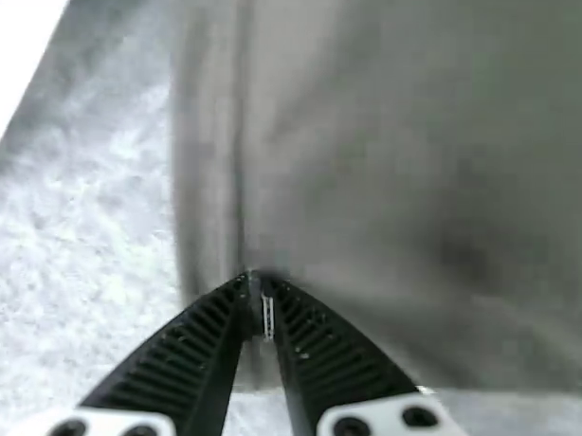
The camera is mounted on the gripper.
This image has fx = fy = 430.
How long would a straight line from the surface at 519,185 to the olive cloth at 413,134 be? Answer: 3.4 cm
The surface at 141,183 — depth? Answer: 13.1 cm
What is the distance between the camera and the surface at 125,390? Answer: 8.2 cm
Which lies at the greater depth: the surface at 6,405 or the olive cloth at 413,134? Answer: The surface at 6,405
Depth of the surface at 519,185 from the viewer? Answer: 12.7 cm
